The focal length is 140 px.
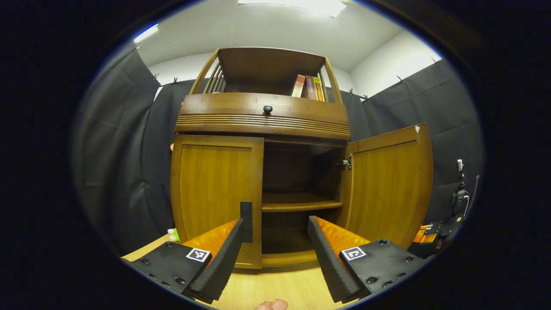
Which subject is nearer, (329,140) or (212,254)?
(212,254)

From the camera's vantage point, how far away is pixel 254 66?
0.640m

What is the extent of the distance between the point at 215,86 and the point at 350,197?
0.843 m

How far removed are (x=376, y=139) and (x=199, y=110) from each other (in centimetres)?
50.1

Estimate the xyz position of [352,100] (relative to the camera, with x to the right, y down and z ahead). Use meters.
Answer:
(0.726, -0.603, 1.041)

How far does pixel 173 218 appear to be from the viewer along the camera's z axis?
0.764m

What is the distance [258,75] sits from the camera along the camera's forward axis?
721 mm

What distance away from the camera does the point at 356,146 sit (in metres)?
0.350

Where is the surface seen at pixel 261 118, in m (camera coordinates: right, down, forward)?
(-0.038, -0.124, 0.374)

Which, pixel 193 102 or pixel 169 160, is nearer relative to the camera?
pixel 193 102

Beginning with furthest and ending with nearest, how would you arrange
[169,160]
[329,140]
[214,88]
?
[169,160] > [214,88] > [329,140]

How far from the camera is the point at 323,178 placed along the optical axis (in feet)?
1.847

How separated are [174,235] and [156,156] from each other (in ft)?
2.110

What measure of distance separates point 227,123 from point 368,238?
521 millimetres

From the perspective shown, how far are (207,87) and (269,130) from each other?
445mm

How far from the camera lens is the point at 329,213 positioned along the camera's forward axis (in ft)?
1.482

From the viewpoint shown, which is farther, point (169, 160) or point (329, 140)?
point (169, 160)

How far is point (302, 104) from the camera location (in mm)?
401

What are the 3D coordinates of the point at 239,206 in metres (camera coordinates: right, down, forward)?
(-0.099, 0.157, 0.355)

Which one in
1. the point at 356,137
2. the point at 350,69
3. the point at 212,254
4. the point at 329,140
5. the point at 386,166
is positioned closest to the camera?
the point at 212,254

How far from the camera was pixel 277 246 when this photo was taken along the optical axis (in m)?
0.492

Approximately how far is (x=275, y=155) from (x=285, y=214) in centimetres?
37.1

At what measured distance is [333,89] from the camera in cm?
48.0
